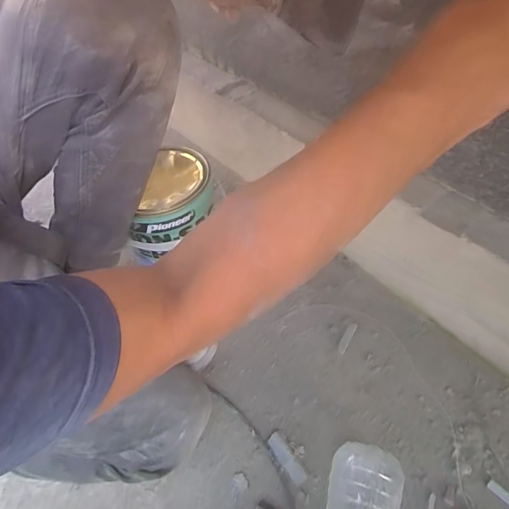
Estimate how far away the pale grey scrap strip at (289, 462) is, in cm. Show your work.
Endpoints: (270, 435), (302, 483)
True size ≈ 7.4 cm
Size in pixels = √((302 - 270)² + (483 - 435)²) = 58 px
Focal length ≈ 390 px
Distance = focal length · true size / size in pixels = 390 · 7.4 / 58 = 49.8 cm
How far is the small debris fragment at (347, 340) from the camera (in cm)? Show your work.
Endpoints: (355, 323), (340, 354)
True size ≈ 5.5 cm
Size in pixels = √((355 - 340)² + (354 - 323)²) = 34 px
Distance = focal length · true size / size in pixels = 390 · 5.5 / 34 = 63.1 cm
